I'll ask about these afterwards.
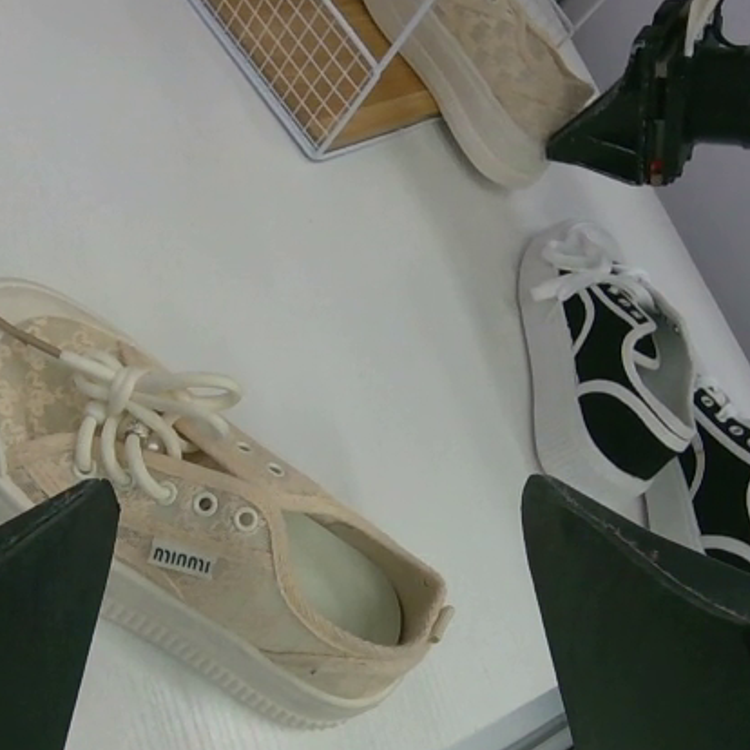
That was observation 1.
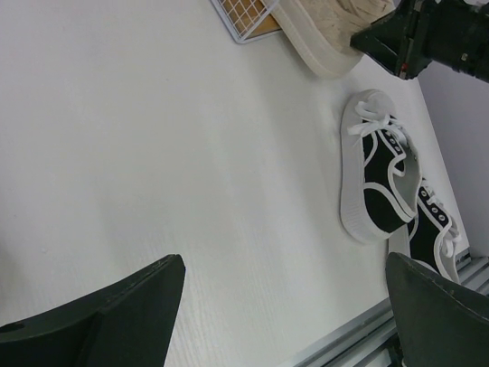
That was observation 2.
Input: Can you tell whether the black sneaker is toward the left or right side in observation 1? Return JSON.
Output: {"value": "right"}
